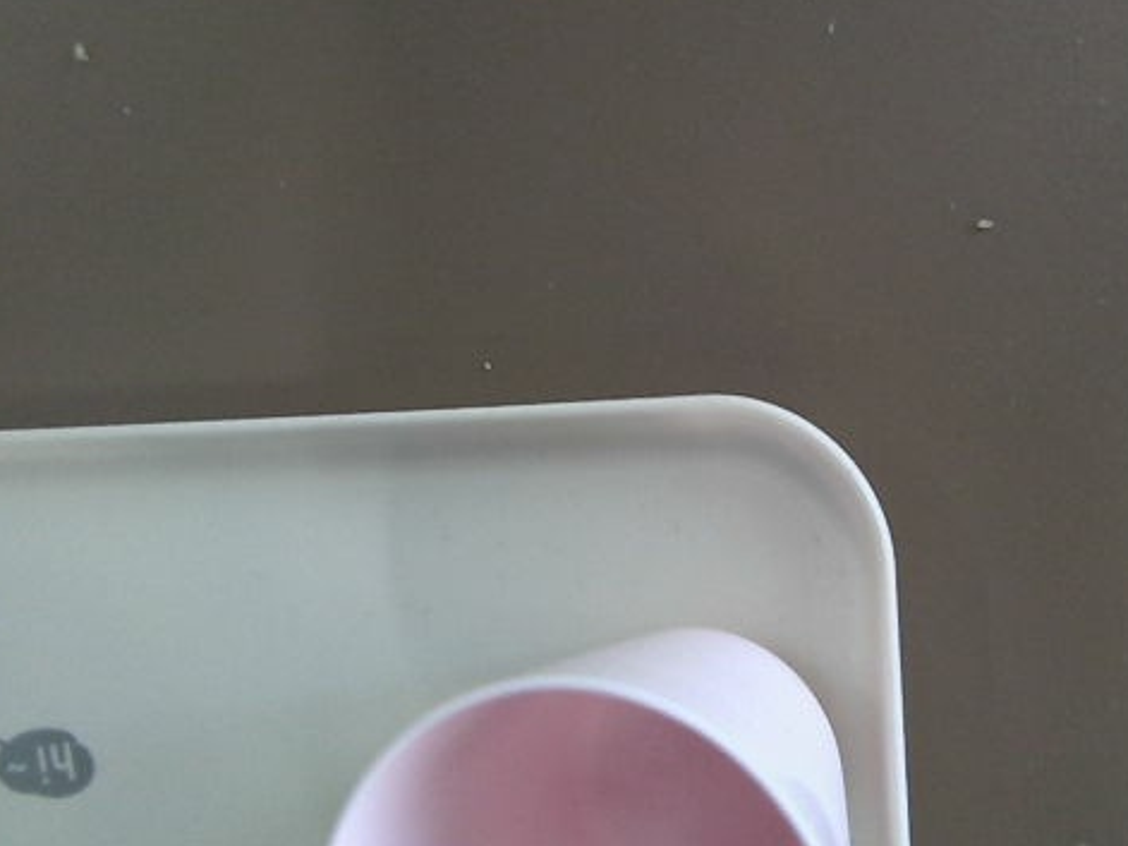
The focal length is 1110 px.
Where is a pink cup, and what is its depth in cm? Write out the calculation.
Position in the image: (635, 794)
Edge pixels: (353, 796), (844, 796)
Size in pixels = 844 - 353 = 491 px
Actual size ≈ 9.1 cm
Depth = focal length · actual size / size in pixels = 1110 · 9.1 / 491 = 20.6 cm
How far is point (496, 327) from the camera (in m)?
0.240
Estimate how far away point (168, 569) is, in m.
0.256
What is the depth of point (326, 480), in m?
0.247
